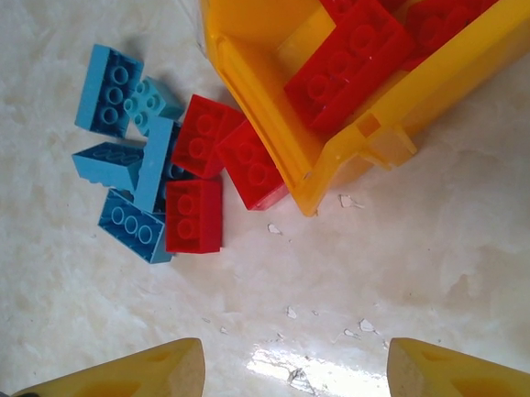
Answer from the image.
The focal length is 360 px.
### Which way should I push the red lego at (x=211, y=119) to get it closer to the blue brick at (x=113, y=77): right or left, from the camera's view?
left

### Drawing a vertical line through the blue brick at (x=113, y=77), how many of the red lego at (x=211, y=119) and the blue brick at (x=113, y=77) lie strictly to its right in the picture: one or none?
one

